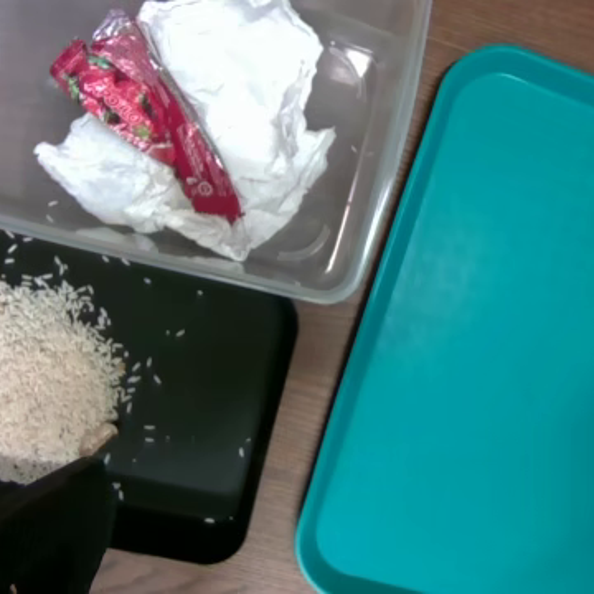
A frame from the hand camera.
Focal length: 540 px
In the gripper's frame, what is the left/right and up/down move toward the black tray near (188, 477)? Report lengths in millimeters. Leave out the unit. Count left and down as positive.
128, 205
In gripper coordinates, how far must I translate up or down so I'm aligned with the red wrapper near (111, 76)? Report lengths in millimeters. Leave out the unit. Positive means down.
-51
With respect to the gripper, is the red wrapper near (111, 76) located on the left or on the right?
left
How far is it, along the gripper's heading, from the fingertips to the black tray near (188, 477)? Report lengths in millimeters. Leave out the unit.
210
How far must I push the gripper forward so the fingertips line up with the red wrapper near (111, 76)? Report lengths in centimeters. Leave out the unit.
27.1
